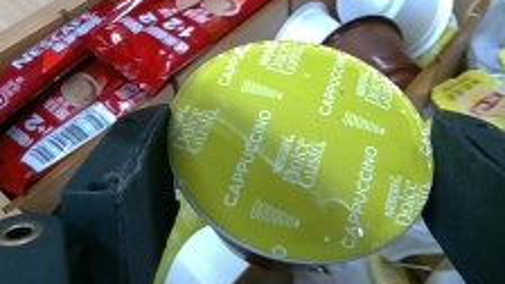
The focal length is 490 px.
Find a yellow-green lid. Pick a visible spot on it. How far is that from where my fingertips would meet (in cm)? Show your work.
Where the fingertips would meet: pixel (299, 156), depth ≈ 11.2 cm
Yellow-green lid: pixel (298, 134), depth ≈ 8.4 cm
Forward = object depth - fingertip depth = 8.4 - 11.2 = -2.8 cm
Right of the fingertips ≈ -0.2 cm
Down from the fingertips ≈ -0.6 cm
Straight-line distance = sqrt(forward^2 + right^2 + down^2) = sqrt((-2.8)^2 + (-0.2)^2 + (-0.6)^2) = 2.9 cm
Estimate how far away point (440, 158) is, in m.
0.088
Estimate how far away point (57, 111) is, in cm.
20.1
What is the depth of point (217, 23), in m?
0.193
